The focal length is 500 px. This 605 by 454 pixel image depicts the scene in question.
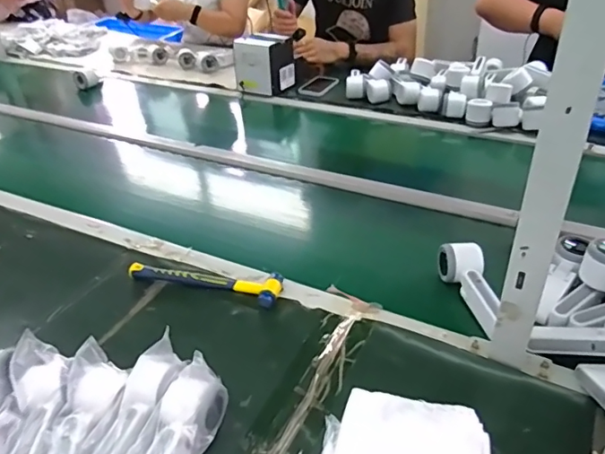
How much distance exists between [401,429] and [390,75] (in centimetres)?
107.7

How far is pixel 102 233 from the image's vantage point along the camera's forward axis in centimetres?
89.8

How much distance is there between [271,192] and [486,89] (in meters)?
1.714

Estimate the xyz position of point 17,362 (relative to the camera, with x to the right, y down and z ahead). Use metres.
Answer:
(-0.319, 0.152, 0.568)

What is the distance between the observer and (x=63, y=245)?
874mm

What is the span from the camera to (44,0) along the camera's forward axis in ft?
7.625

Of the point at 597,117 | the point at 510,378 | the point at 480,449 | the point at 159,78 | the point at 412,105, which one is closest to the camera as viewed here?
the point at 480,449

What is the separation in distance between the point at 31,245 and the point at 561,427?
0.857 metres

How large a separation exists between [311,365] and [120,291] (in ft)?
1.099

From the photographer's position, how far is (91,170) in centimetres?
205.1

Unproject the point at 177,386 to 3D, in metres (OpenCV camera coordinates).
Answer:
(-0.137, 0.174, 0.551)

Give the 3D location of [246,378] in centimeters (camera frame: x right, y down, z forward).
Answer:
(-7.1, 18.9, 63.2)

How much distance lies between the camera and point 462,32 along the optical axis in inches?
103.92

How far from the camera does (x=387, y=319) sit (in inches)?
27.18

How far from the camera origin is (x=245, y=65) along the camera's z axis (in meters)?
1.432

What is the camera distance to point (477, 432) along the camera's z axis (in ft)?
1.682

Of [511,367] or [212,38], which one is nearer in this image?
[511,367]

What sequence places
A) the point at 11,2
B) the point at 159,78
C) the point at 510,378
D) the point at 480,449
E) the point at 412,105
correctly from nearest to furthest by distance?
the point at 480,449
the point at 510,378
the point at 412,105
the point at 159,78
the point at 11,2

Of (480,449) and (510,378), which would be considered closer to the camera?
(480,449)

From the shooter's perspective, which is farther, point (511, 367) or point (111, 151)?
point (111, 151)

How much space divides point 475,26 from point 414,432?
253.4cm

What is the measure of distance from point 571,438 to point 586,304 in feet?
0.620

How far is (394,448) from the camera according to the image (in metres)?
0.496
